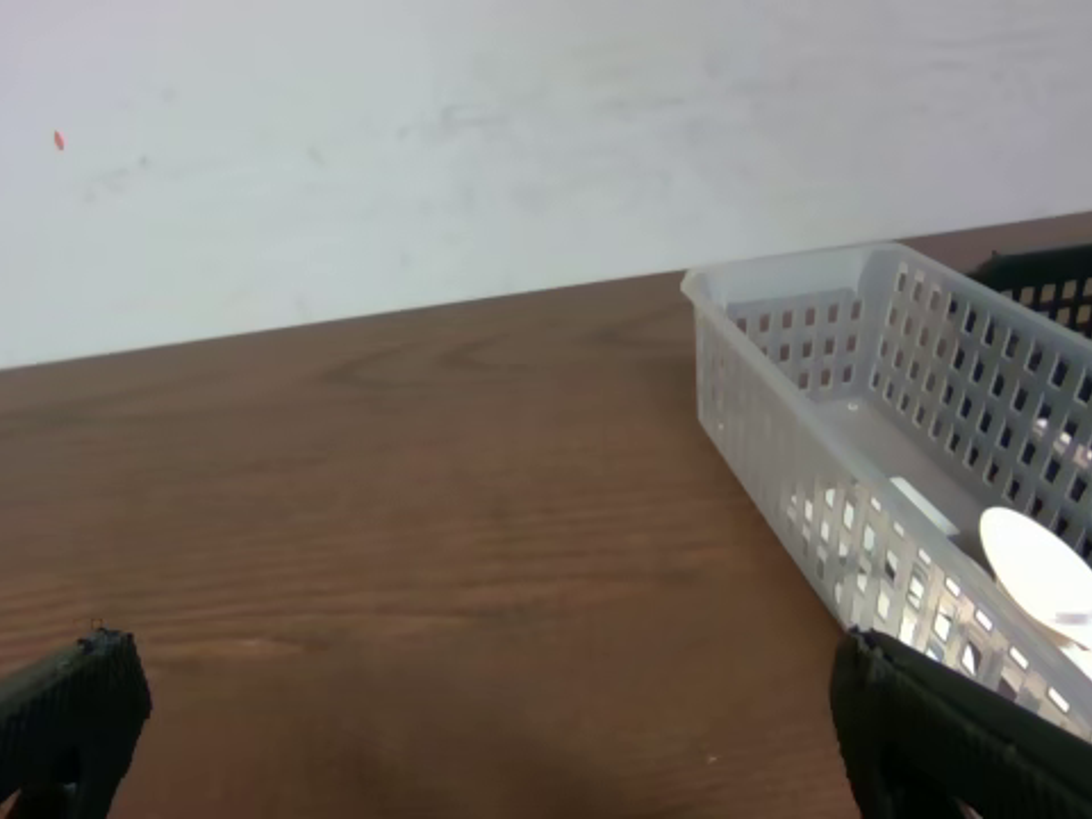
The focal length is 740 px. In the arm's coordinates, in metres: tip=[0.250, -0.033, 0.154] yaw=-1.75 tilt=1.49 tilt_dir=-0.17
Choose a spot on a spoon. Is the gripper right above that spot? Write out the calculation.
Spoon: at (1047, 578)
Going straight down, the gripper lands: below the image
Offset right in the image ≈ 0.206 m
Offset up in the image ≈ 0.145 m
Image right, in the arm's axes = (cos(yaw), sin(yaw)) = (cos(-1.75), sin(-1.75)) = (-0.178, -0.984)
Image up, in the arm's axes = (-sin(yaw), cos(yaw)) = (0.984, -0.178)
Move = offset right × image right + offset up × image up = 0.206 × (-0.178, -0.984) + 0.145 × (0.984, -0.178) = (0.106, -0.229) m
Goal = tip + move = (0.250, -0.033) + (0.106, -0.229) = (0.356, -0.262) m
Length of the move = √(0.106² + (-0.229)²) = 0.252 m
Lined up (within 0.02 m)? 0.252 ≥ 0.02, so no
